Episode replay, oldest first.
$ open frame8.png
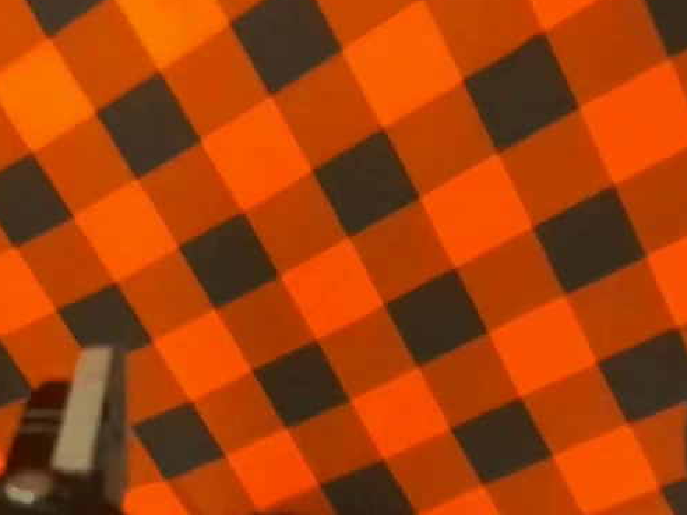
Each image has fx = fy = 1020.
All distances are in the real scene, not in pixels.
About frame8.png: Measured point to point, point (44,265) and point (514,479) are 28 centimeters apart.
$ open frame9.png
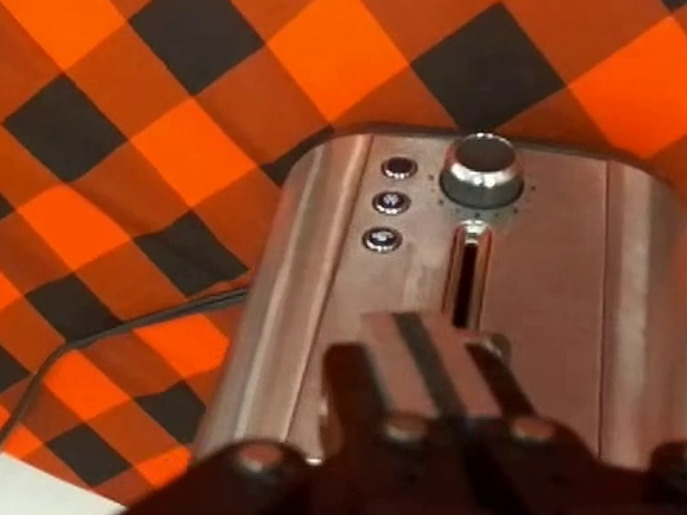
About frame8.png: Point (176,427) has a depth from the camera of 57 centimeters.
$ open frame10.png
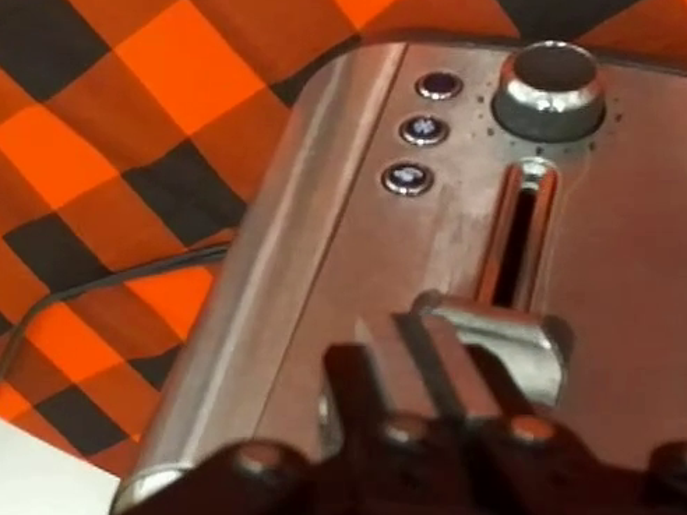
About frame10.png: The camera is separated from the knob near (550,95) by 26 centimeters.
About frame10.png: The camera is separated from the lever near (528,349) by 21 centimeters.
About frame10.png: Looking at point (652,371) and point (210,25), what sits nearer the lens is point (652,371).
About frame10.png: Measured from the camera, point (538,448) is 13 centimeters away.
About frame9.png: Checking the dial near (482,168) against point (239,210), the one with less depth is the dial near (482,168).
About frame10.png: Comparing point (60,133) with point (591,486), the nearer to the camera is point (591,486).
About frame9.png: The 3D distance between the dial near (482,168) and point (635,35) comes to 7 centimeters.
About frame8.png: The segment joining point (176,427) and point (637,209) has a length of 27 centimeters.
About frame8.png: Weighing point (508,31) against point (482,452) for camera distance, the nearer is point (508,31).
